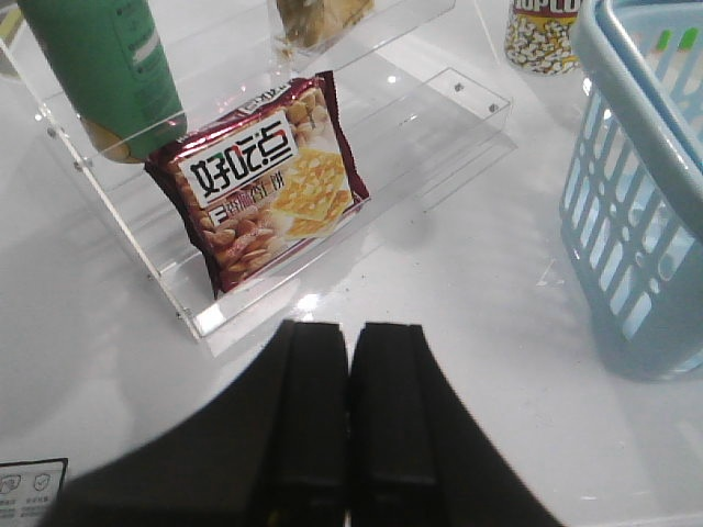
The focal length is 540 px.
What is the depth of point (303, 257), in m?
0.433
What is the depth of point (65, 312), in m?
0.414
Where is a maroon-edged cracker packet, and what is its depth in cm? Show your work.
Pixel: (261, 181)
Edges: (185, 224), (344, 137)
Span in the image = √((344 − 185)² + (224 − 137)²) = 181 px
Real span ≈ 13.5 cm
Depth = focal length × real span ÷ span in the image = 540 × 13.5 ÷ 181 = 40.3 cm
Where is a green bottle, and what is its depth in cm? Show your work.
Pixel: (101, 44)
Edges: (64, 89), (158, 39)
Span in the image = √((158 − 64)² + (89 − 39)²) = 106 px
Real span ≈ 6.3 cm
Depth = focal length × real span ÷ span in the image = 540 × 6.3 ÷ 106 = 32.1 cm
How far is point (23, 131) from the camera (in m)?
0.547
